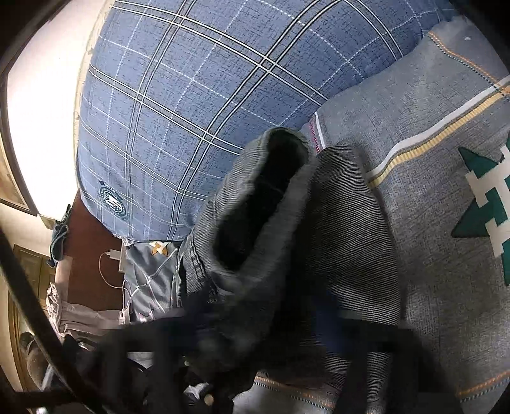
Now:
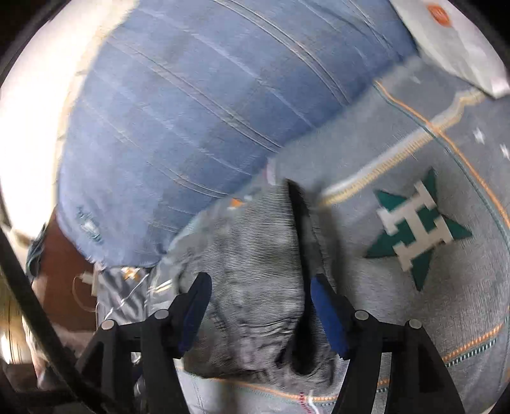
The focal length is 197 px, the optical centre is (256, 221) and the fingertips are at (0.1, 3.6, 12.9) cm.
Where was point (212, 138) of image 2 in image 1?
[243, 88]
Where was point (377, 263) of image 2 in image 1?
[465, 244]
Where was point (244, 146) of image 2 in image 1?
[283, 96]
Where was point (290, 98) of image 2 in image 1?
[335, 42]
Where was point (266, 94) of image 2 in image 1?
[306, 35]
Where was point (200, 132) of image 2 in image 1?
[230, 83]
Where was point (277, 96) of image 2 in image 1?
[320, 37]
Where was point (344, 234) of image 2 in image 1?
[426, 201]
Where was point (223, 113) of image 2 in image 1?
[255, 57]
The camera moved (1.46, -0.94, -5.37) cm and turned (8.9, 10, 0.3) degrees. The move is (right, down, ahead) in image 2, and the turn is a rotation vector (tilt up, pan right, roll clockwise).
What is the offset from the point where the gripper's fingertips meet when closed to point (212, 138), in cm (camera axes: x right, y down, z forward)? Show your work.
Same point in image 1: (243, 88)
Lens distortion: too large to triangulate
Depth ≈ 30.6 cm
Right of the camera ≈ -7.5 cm
Down from the camera ≈ -14.1 cm
Offset = (right, down, depth) - fingertips = (-7.5, -14.1, 30.6) - (0.1, 3.6, 12.9) = (-7.6, -17.7, 17.7) cm
Would the fingertips close on that exact spot? no
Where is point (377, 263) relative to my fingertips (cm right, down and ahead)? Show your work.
Same point in image 1: (465, 244)
Lens distortion: too large to triangulate
Depth ≈ 13.4 cm
Right of the camera ≈ 9.8 cm
Down from the camera ≈ 3.4 cm
Offset = (right, down, depth) - fingertips = (9.8, 3.4, 13.4) - (0.1, 3.6, 12.9) = (9.7, -0.2, 0.5) cm
Would the fingertips close on that exact spot? no
